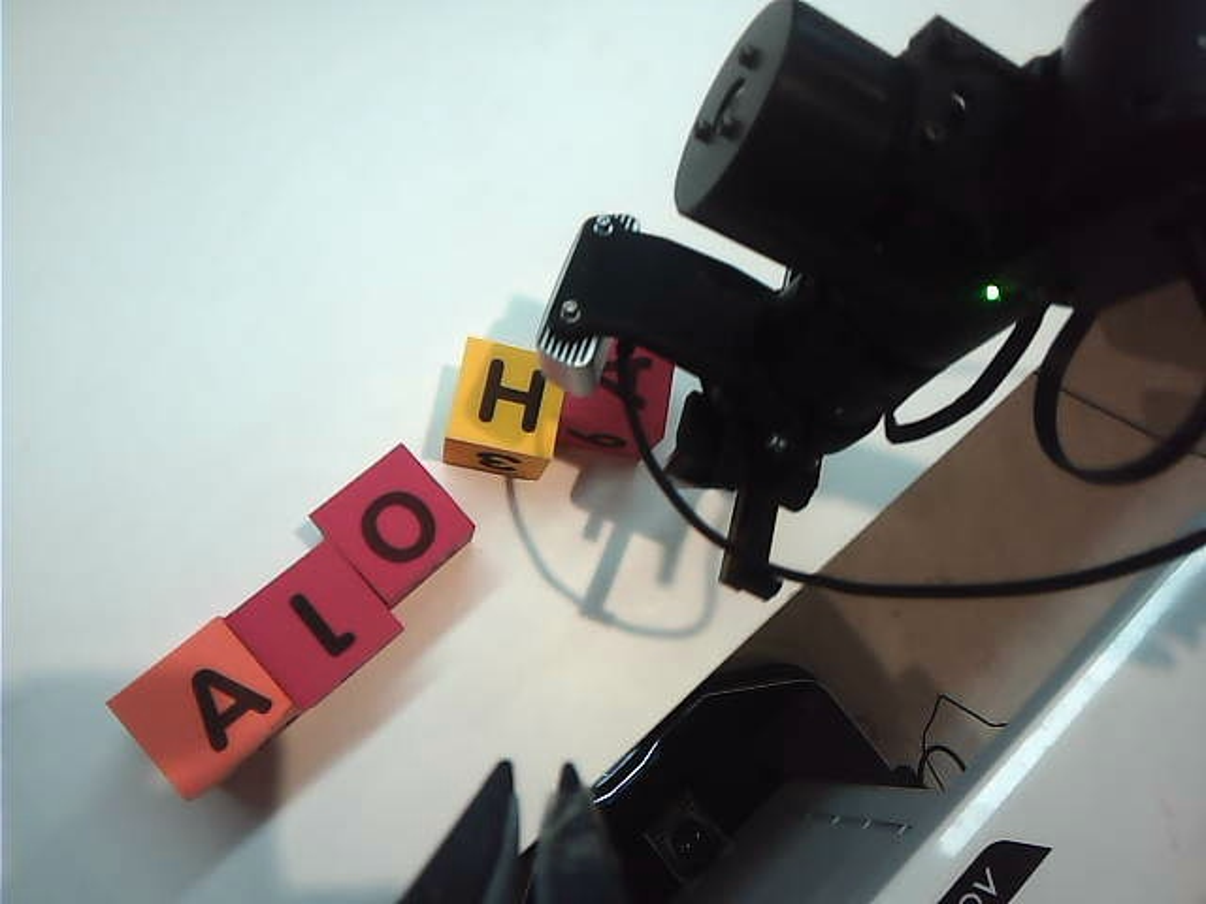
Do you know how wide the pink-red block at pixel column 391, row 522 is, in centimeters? 5.0
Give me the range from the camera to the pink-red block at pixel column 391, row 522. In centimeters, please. 37.5
